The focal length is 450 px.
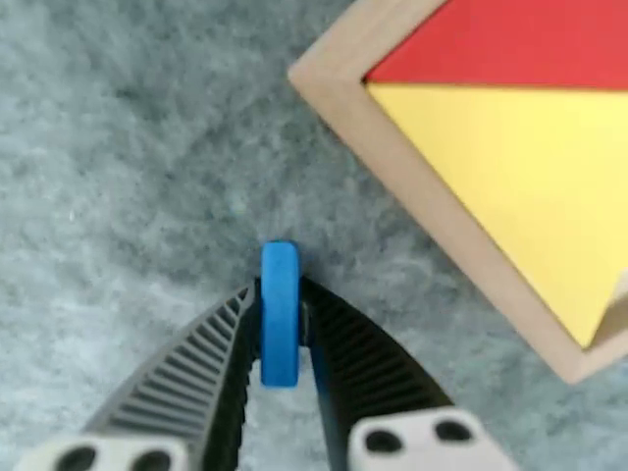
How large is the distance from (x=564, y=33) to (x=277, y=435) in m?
0.13

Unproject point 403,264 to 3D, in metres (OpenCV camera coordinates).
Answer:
(0.024, 0.008, 0.108)

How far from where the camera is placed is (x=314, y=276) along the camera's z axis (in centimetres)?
10.8

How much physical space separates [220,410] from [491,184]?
6.7 cm

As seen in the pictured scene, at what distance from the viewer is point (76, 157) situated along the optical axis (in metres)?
0.09

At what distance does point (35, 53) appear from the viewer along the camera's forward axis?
79 millimetres

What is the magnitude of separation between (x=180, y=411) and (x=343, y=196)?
0.173ft

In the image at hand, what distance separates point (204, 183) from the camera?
93 millimetres

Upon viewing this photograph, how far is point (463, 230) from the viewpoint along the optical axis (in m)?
0.09

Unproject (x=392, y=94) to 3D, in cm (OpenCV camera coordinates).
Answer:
(1.5, -2.4, 7.8)

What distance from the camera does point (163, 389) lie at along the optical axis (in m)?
0.08

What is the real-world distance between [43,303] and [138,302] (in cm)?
2.2

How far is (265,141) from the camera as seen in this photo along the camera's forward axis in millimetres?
89

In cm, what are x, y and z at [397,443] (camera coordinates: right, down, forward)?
(1.5, 3.4, 7.1)

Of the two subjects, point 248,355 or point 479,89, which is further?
point 248,355

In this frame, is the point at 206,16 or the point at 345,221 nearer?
the point at 206,16

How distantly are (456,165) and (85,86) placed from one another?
71mm

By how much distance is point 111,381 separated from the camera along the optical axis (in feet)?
0.40

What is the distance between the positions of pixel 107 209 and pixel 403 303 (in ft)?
0.24

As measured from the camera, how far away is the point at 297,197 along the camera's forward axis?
9.5 cm

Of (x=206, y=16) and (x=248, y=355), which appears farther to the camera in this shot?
(x=248, y=355)
